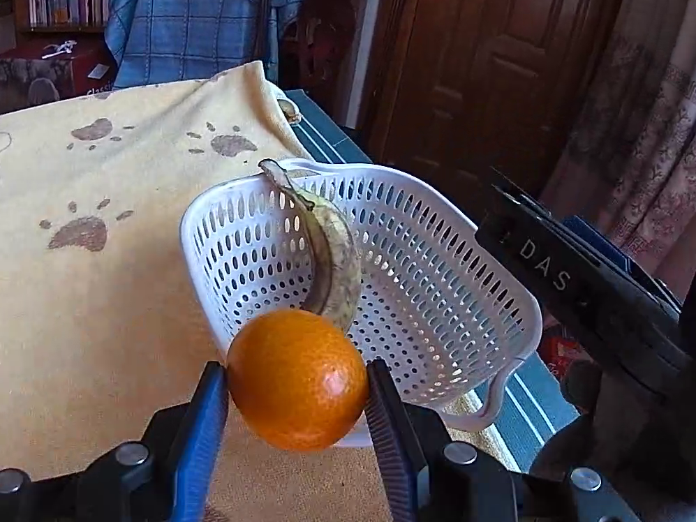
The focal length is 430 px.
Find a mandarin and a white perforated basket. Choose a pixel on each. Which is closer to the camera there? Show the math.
Mandarin: pixel (297, 382), depth ~ 10.4 cm
White perforated basket: pixel (448, 319), depth ~ 25.8 cm
Compare the depths: 10.4 < 25.8
Closer: mandarin
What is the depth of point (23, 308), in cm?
23.7
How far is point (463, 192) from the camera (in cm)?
159.3
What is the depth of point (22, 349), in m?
0.219
